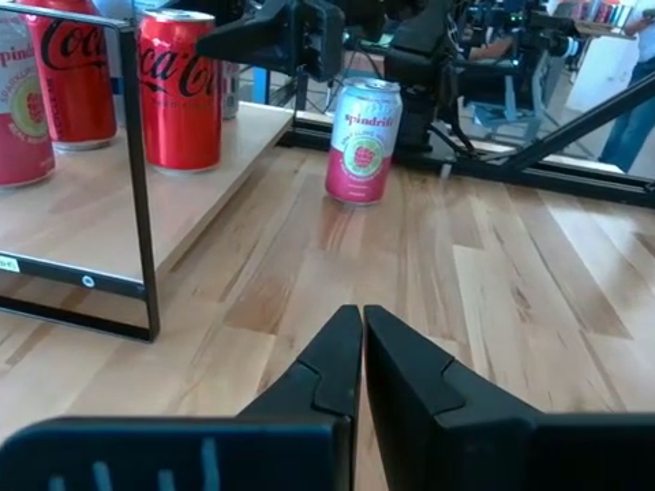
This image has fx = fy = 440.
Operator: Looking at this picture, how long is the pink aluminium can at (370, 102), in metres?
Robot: 0.12 metres
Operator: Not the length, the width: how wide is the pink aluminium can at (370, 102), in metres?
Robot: 0.06 metres
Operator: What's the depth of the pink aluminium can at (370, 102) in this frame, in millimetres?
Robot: 417 millimetres
